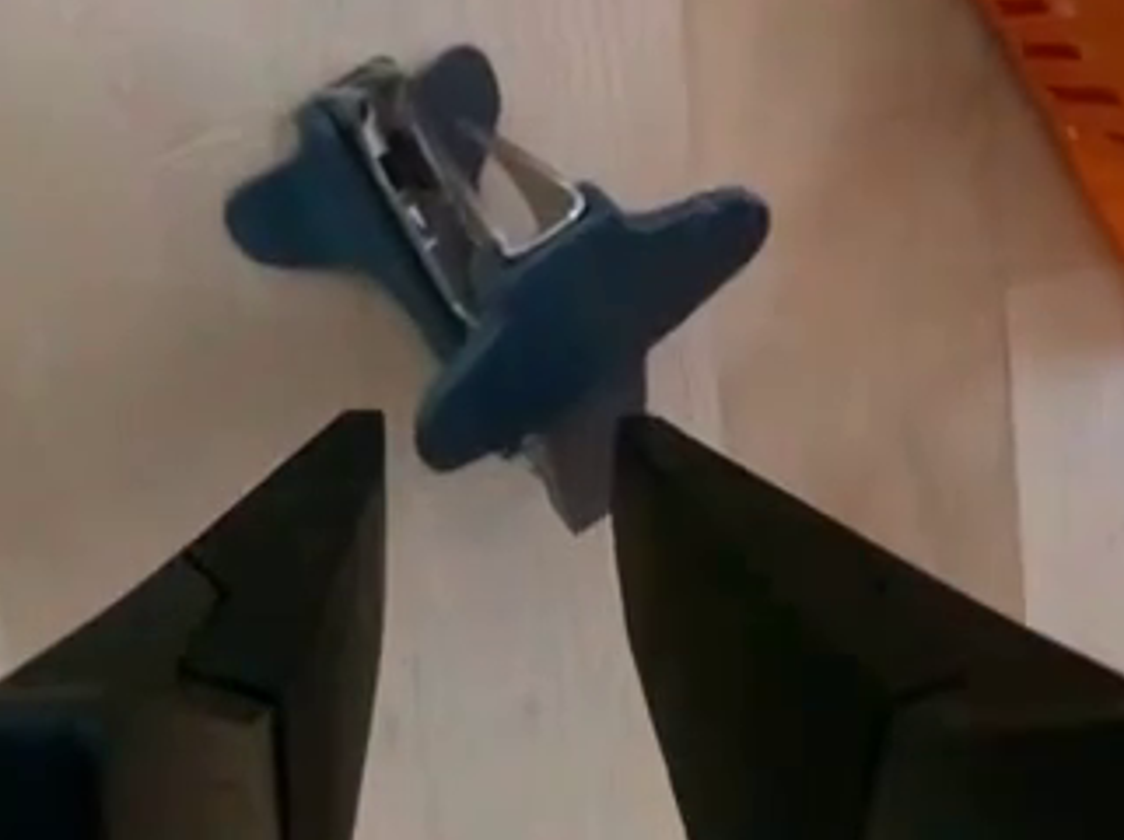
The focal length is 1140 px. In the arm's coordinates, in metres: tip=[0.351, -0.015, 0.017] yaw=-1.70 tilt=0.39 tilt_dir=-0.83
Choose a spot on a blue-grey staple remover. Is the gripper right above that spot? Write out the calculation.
Blue-grey staple remover: at (488, 250)
Where the gripper would land: (488, 450)
Gap right in the picture ≈ 0.000 m
Gap up in the picture ≈ 0.021 m
Picture right, in the arm's axes = (cos(yaw), sin(yaw)) = (cos(-1.70), sin(-1.70)) = (-0.129, -0.992)
Picture up, in the arm's axes = (-sin(yaw), cos(yaw)) = (0.992, -0.129)
Move = gap right × picture right + gap up × picture up = 0.000 × (-0.129, -0.992) + 0.021 × (0.992, -0.129) = (0.021, -0.003) m
Target = tip + move = (0.351, -0.015) + (0.021, -0.003) = (0.372, -0.018) m
Distance to move = √(0.021² + (-0.003)²) = 0.021 m
Lined up (within 0.02 m)? 0.021 ≥ 0.02, so no
